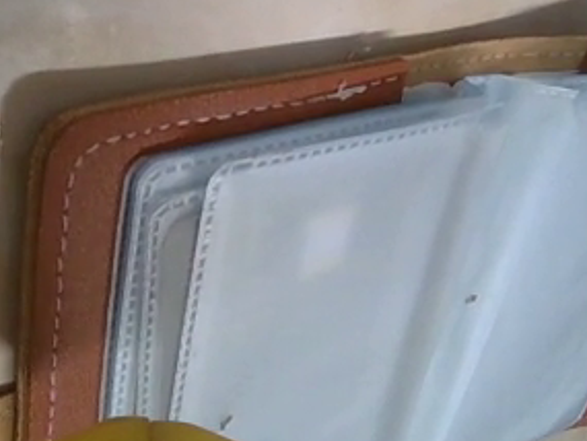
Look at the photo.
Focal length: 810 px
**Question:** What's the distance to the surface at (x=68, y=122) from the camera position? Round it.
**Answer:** 3 inches

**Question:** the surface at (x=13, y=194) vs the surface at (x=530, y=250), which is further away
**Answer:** the surface at (x=530, y=250)

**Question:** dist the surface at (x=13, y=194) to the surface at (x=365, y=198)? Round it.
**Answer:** 2 inches

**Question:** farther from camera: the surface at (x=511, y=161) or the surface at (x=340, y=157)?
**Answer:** the surface at (x=511, y=161)

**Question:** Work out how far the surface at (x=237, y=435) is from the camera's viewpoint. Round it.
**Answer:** 5 inches

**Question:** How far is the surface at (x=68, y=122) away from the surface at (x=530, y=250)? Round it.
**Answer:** 4 inches

